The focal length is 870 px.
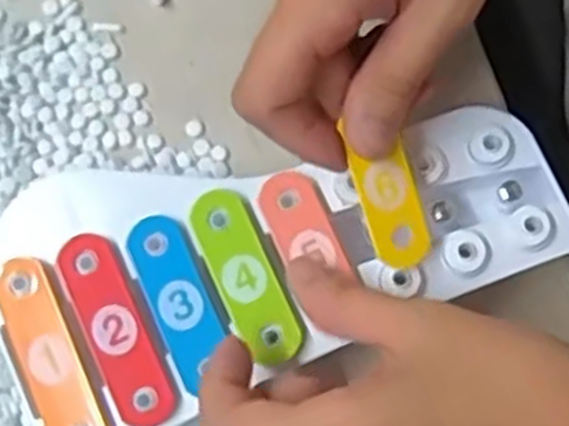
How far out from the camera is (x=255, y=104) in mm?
302

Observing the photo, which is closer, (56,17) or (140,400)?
(140,400)

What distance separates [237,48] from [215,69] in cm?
1.4

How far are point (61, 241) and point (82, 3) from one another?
0.405 ft

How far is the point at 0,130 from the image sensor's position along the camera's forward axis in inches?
15.85

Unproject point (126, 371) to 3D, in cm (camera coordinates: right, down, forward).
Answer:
(-6.1, 6.2, 34.3)

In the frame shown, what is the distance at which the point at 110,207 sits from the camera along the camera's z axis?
1.180ft

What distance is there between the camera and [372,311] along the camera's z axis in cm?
31.0

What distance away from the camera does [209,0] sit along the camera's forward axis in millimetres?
411

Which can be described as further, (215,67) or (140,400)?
(215,67)

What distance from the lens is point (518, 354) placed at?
282 mm

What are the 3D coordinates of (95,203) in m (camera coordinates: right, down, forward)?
(-0.076, -0.004, 0.361)

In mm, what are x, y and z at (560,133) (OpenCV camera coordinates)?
(153, -44, 480)

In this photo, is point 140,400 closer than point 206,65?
Yes

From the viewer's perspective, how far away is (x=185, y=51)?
41.0 cm

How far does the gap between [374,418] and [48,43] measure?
0.244 m

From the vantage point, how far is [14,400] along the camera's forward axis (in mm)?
382

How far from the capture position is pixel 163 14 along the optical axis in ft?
1.356

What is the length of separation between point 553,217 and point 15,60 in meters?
0.248

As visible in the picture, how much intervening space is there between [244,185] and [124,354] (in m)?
0.082

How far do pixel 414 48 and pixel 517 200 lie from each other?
83 millimetres
